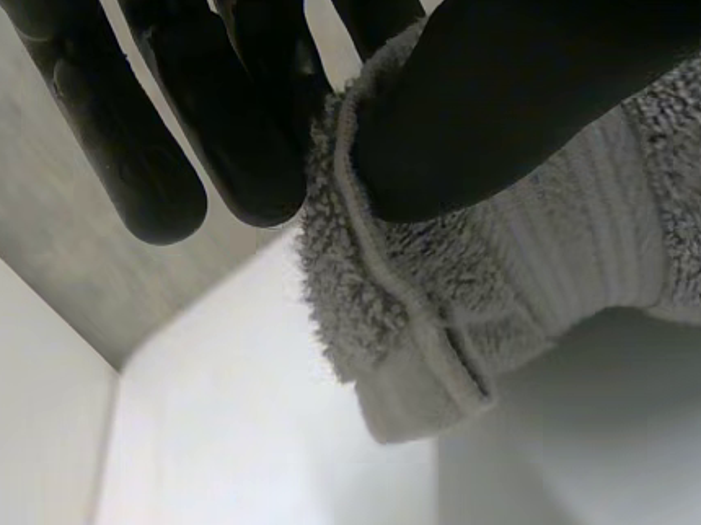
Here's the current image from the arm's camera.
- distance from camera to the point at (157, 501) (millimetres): 474
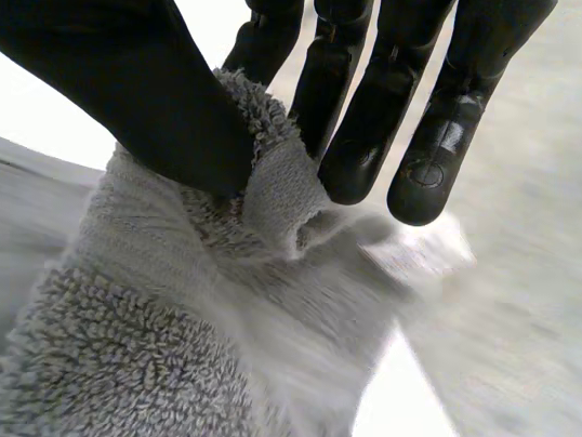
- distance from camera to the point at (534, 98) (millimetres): 554
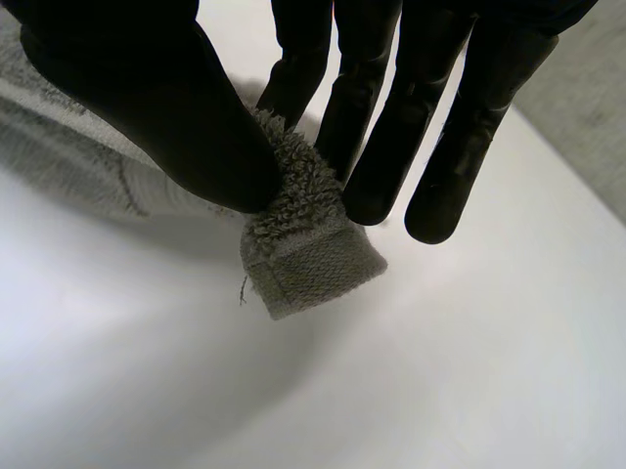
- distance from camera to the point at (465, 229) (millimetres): 394
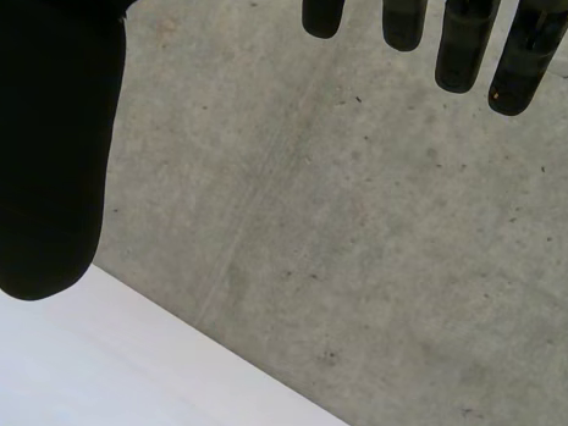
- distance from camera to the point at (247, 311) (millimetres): 741
